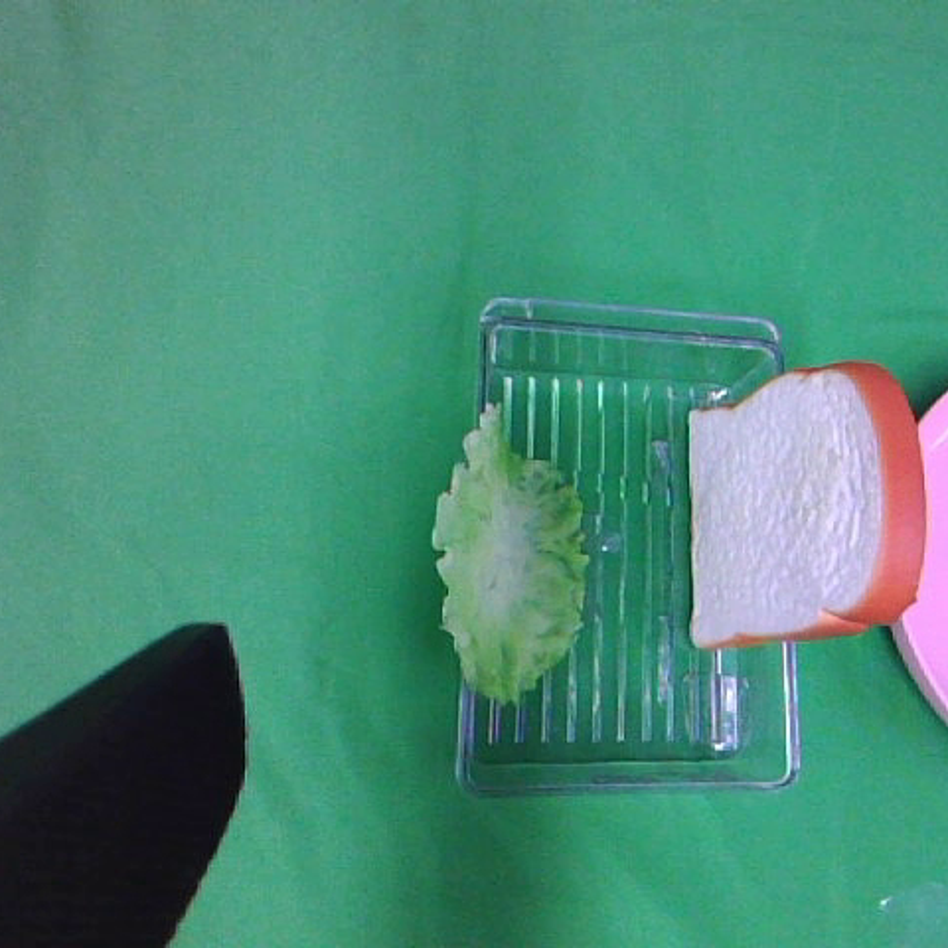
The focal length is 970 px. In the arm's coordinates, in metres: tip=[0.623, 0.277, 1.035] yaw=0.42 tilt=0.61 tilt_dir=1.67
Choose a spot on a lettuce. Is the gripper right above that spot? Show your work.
Lettuce: at (508, 538)
Going straight down, the gripper lands at: (458, 652)
Offset right in the image: about 0.023 m
Offset up in the image: about 0.046 m
Image right, in the arm's axes = (cos(yaw), sin(yaw)) = (cos(0.42), sin(0.42)) = (0.913, 0.408)
Image up, in the arm's axes = (-sin(yaw), cos(yaw)) = (-0.408, 0.913)
Move = offset right * image right + offset up * image up = 0.023 * (0.913, 0.408) + 0.046 * (-0.408, 0.913) = (0.002, 0.051) m
Target = tip + move = (0.623, 0.277) + (0.002, 0.051) = (0.625, 0.328) m
Distance to move = sqrt(0.002^2 + 0.051^2) = 0.051 m
Lined up (within 0.02 m)? 0.051 >= 0.02, so no
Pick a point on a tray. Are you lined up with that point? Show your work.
Tray: at (595, 386)
Going straight down, the gripper lands at: (458, 652)
Offset right in the image: about 0.065 m
Offset up in the image: about 0.121 m
Image right, in the arm's axes = (cos(yaw), sin(yaw)) = (cos(0.42), sin(0.42)) = (0.913, 0.408)
Image up, in the arm's axes = (-sin(yaw), cos(yaw)) = (-0.408, 0.913)
Move = offset right * image right + offset up * image up = 0.065 * (0.913, 0.408) + 0.121 * (-0.408, 0.913) = (0.010, 0.137) m
Target = tip + move = (0.623, 0.277) + (0.010, 0.137) = (0.633, 0.414) m
Distance to move = sqrt(0.010^2 + 0.137^2) = 0.137 m
Lined up (within 0.02 m)? 0.137 >= 0.02, so no
